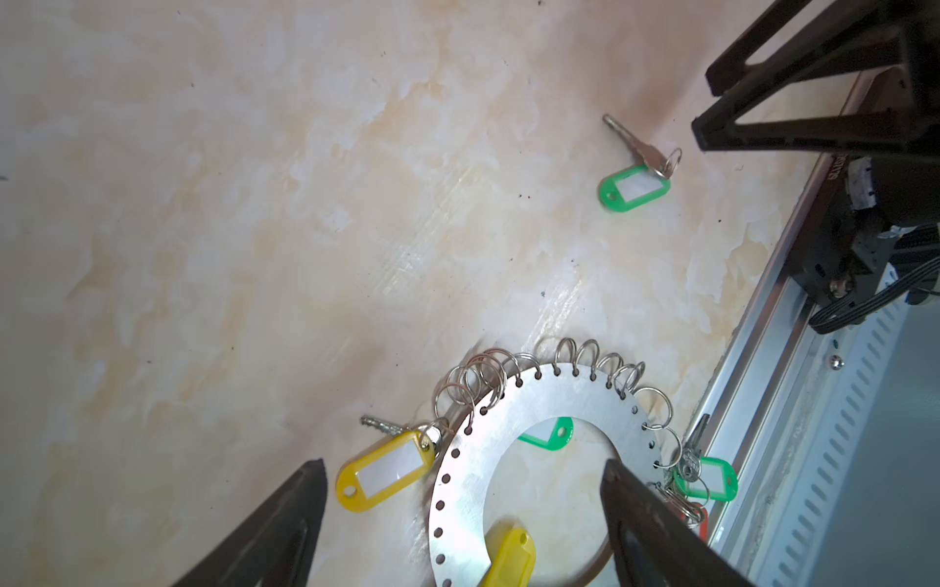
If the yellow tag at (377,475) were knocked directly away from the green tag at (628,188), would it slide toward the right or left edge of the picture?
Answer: Left
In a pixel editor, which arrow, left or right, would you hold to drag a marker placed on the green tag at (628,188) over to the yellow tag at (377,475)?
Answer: Left
